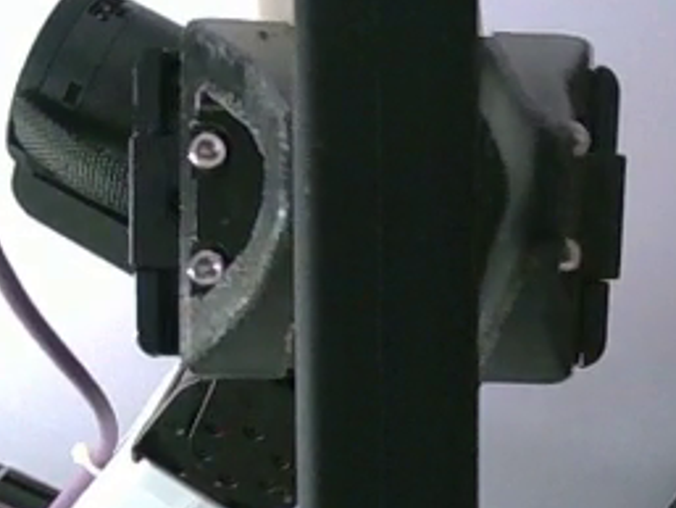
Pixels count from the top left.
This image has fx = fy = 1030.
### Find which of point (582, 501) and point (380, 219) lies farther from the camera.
Point (582, 501).

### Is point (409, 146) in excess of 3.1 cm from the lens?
Yes.

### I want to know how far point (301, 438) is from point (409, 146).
2.1 cm.

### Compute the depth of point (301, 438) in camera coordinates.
7.2 cm.

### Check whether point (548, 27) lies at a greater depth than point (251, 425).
Yes.

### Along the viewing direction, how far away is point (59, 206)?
31.2 cm.

